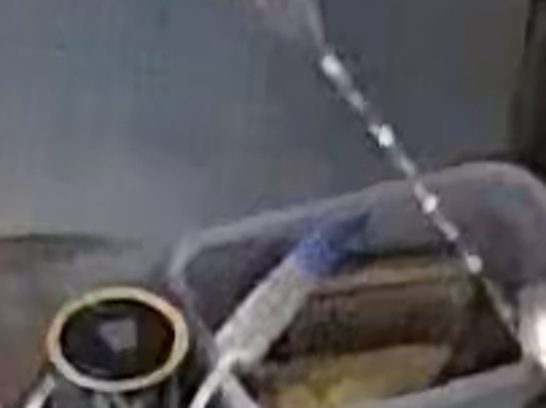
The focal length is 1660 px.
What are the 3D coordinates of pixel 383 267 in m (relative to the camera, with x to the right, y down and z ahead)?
(0.055, 0.032, 0.843)

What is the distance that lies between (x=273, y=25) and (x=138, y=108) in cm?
6.6

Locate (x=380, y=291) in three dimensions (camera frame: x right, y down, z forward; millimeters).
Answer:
(54, 44, 854)

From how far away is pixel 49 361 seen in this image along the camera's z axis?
2.444 feet

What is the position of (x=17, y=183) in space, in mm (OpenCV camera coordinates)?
(-112, -9, 725)

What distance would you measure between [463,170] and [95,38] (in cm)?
30.5

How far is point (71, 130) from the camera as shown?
68.2 cm

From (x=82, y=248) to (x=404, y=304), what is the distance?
0.579 ft

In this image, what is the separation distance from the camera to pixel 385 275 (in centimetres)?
84.8

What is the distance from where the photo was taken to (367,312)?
86.1 centimetres

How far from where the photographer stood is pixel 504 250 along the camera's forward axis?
84.0cm

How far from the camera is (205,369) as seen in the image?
0.744 m

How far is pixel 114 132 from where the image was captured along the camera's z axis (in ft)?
2.257

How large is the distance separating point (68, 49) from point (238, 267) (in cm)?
24.7

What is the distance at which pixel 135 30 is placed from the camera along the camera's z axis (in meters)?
0.611

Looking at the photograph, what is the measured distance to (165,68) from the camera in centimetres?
63.8

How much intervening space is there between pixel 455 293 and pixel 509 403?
0.399ft

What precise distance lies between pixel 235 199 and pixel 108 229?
0.060 meters
